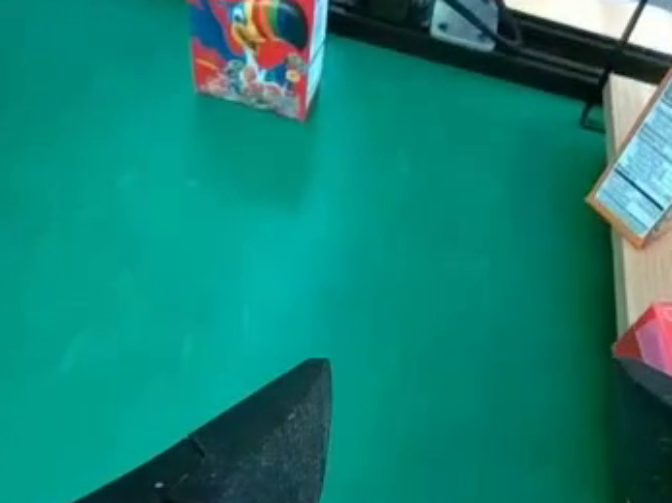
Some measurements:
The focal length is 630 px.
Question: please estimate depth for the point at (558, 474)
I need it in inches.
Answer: about 11.4 in

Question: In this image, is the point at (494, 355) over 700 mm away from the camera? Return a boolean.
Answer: false

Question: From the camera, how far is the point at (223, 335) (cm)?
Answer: about 32.2 cm

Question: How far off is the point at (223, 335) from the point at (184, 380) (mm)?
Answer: about 29 mm

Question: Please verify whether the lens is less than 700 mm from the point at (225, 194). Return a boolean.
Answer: true

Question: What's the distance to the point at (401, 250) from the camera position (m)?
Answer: about 0.365 m

